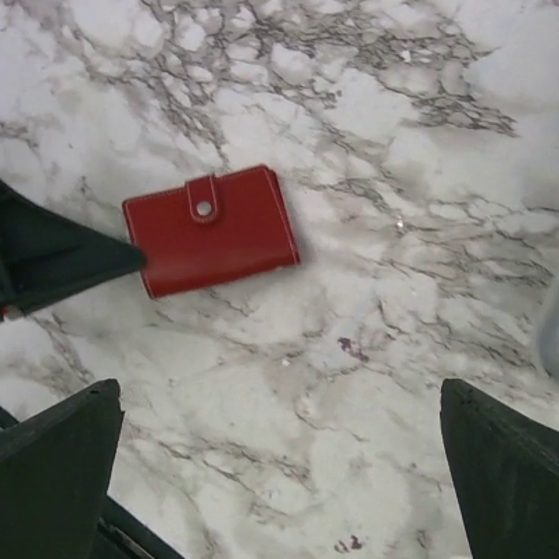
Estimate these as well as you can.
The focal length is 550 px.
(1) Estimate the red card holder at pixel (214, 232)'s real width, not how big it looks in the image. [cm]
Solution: Somewhere near 10 centimetres.
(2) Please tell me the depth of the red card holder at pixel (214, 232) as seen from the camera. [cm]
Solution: Roughly 36 centimetres.
